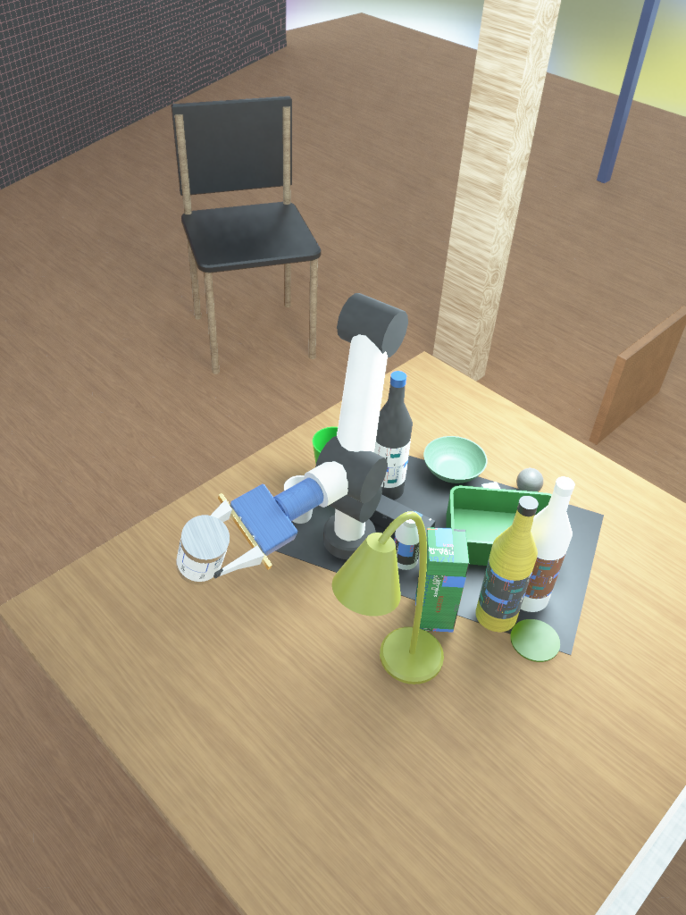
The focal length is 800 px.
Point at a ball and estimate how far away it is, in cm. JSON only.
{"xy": [530, 480], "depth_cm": 167.6}
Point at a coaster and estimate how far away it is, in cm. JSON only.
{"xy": [535, 640], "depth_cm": 144.1}
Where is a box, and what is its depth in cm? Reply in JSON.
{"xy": [444, 578], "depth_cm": 134.5}
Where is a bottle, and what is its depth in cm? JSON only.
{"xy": [394, 437], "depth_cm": 156.0}
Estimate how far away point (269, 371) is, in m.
3.06
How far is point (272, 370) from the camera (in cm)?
306.3
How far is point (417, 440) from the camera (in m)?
1.83
